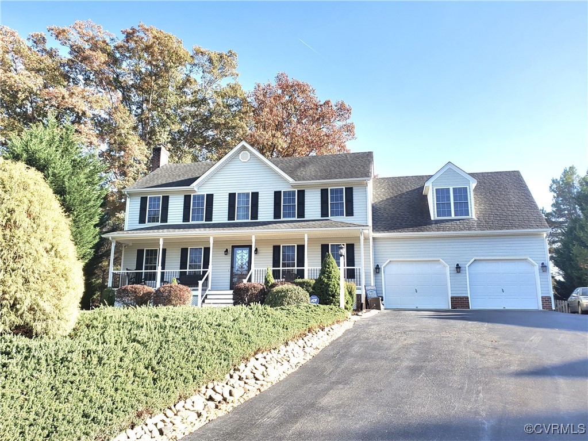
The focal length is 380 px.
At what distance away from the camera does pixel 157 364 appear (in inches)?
191

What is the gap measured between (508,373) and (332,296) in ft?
23.7

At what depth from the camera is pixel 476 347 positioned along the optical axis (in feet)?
26.8

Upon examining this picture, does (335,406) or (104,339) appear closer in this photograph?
(104,339)

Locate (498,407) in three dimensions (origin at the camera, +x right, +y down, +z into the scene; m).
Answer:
(2.71, 2.48, 4.98)

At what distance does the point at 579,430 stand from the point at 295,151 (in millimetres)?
27741

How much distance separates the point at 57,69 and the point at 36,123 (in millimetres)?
5456

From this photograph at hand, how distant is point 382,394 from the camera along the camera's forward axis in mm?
5656

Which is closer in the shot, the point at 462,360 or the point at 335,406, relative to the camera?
the point at 335,406

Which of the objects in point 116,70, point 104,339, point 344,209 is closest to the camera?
point 104,339

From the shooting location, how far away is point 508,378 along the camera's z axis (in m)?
6.11

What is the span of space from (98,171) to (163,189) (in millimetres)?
3169

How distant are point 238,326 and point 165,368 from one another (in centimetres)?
205

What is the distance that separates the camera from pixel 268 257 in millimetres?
18406

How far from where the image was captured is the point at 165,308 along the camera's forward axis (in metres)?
7.21

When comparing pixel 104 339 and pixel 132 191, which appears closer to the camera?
pixel 104 339

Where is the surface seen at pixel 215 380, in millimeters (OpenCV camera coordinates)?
(-1236, 2535, 5938)

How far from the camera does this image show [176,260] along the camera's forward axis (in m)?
19.1

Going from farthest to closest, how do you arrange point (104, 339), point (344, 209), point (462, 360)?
point (344, 209) > point (462, 360) > point (104, 339)

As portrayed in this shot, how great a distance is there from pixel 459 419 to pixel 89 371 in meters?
4.38

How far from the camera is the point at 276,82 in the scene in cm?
3244

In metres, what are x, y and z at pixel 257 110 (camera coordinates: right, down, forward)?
(-3.07, -9.37, 31.88)

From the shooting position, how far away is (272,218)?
18750 millimetres
